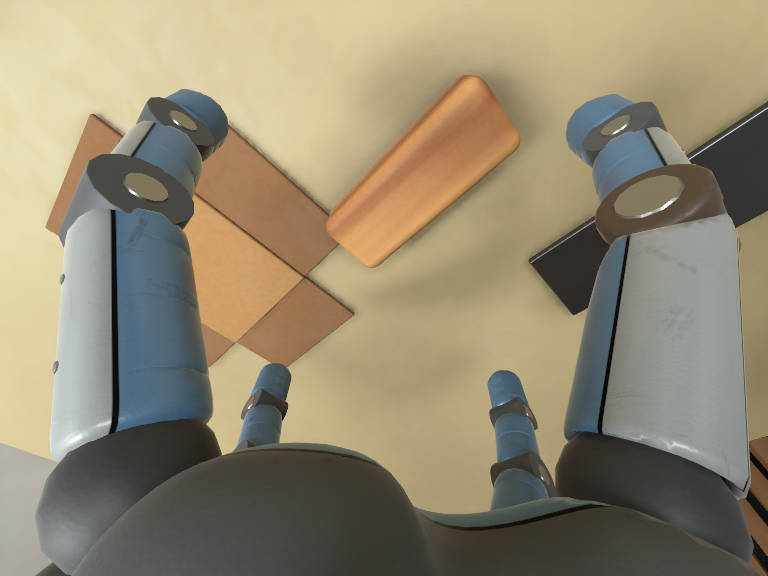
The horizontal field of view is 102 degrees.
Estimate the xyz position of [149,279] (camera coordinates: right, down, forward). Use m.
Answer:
(-0.046, -0.002, 0.061)

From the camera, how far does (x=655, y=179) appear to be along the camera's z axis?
0.072m

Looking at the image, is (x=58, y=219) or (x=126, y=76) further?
(x=58, y=219)

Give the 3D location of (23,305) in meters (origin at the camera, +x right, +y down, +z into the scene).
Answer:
(-0.363, 0.018, 0.315)

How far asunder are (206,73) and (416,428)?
42.0 cm

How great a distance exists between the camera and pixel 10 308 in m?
0.318

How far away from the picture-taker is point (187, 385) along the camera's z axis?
0.181 ft

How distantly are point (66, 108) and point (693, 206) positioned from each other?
331 mm

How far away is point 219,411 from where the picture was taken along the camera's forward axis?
0.411 meters

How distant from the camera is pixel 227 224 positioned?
250 mm

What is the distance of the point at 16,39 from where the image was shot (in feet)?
0.626

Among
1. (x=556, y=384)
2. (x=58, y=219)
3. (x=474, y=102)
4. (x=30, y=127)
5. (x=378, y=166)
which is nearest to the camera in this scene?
(x=474, y=102)

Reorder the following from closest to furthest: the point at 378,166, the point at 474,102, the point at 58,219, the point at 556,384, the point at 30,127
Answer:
the point at 474,102 < the point at 378,166 < the point at 30,127 < the point at 58,219 < the point at 556,384

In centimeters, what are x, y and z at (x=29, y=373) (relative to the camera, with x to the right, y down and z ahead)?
(-42.8, 10.3, 37.8)

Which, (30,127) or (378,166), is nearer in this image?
(378,166)

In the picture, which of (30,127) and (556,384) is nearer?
(30,127)

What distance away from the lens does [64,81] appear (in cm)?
20.3

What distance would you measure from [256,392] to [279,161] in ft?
0.523

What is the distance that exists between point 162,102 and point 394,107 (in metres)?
0.144

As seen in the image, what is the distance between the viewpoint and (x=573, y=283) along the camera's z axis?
0.890ft

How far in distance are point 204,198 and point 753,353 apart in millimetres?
537

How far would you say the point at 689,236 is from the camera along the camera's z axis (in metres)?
0.061

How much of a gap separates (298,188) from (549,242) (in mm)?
204
